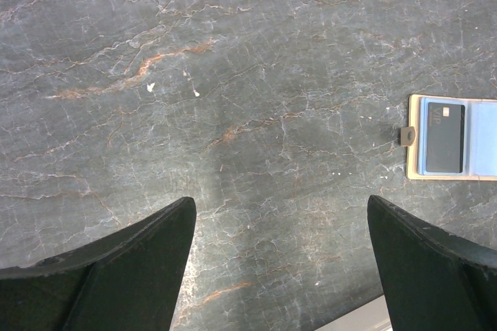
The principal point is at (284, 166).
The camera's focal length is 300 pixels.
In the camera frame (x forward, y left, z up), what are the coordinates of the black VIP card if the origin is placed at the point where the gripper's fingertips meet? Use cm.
(21.8, -20.1, 7.5)

